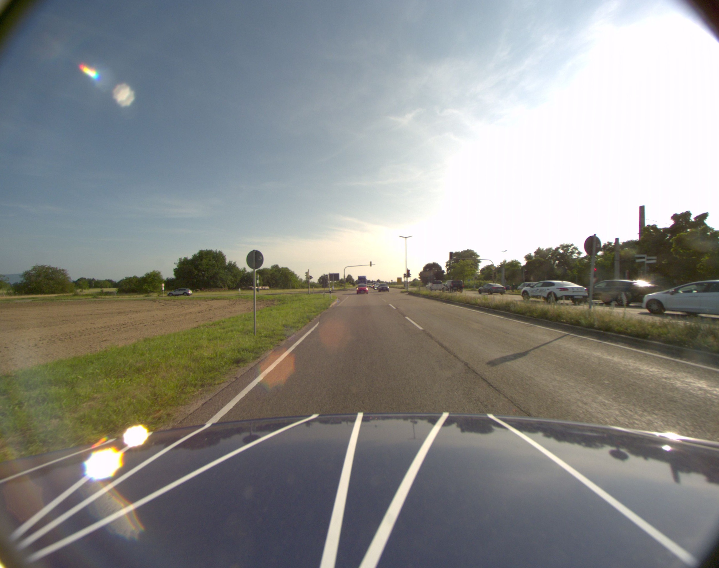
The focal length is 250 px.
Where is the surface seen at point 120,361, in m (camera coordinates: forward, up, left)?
(6.22, -1.83, 5.93)

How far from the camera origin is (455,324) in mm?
9148

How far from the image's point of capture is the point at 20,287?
251ft

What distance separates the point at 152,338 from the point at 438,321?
472 inches

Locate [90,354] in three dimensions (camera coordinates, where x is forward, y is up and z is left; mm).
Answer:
(8463, -2254, 9077)

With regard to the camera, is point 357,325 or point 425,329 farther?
point 357,325

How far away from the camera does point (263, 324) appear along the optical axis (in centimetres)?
1080

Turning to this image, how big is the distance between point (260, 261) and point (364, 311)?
7.76m

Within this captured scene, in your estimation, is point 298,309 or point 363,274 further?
point 363,274

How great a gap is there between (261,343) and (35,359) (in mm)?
7160

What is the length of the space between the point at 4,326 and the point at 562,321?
27.7 meters

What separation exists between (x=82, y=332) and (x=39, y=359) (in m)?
5.08

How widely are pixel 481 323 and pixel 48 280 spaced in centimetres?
12309

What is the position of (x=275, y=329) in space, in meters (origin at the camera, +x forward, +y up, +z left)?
(9.26, -1.57, 3.12)

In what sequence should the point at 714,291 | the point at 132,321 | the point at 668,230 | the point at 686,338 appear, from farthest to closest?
1. the point at 668,230
2. the point at 132,321
3. the point at 714,291
4. the point at 686,338

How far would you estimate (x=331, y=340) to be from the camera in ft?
24.3

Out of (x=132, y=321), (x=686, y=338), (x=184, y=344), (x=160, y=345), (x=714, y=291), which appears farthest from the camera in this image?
(x=132, y=321)

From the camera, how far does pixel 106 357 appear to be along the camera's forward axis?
732 cm

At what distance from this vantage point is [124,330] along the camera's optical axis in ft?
38.9

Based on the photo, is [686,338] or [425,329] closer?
[686,338]

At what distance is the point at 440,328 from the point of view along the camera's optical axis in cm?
856

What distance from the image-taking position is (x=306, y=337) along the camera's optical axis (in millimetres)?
8039

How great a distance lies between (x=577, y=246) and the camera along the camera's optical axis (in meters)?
79.9
